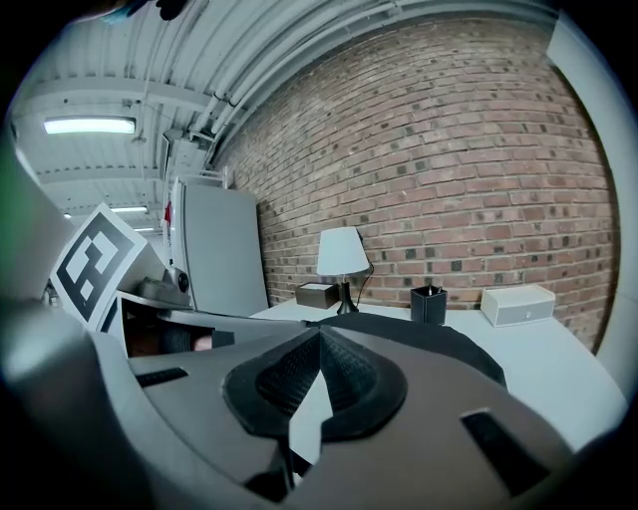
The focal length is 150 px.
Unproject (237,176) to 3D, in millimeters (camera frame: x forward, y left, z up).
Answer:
(1387, 887, 822)

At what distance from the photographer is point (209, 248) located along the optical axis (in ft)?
2.586

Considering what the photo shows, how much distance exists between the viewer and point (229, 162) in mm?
1515

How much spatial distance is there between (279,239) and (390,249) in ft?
2.406

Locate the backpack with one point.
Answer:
(419, 334)

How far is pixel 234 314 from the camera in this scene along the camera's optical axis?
878mm

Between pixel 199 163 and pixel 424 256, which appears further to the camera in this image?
pixel 199 163

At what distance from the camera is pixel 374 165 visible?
61.1 centimetres

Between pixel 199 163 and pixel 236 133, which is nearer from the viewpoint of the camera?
pixel 236 133

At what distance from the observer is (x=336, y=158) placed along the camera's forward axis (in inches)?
28.23

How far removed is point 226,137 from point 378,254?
2471mm

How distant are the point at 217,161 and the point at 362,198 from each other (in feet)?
7.814

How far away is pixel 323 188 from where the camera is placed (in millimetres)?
786

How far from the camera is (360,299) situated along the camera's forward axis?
2.379ft

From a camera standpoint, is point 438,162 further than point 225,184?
No

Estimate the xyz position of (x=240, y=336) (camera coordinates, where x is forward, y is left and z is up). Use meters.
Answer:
(0.079, 0.049, -0.051)

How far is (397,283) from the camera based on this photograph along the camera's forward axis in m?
0.613

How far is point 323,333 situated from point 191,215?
1002 millimetres
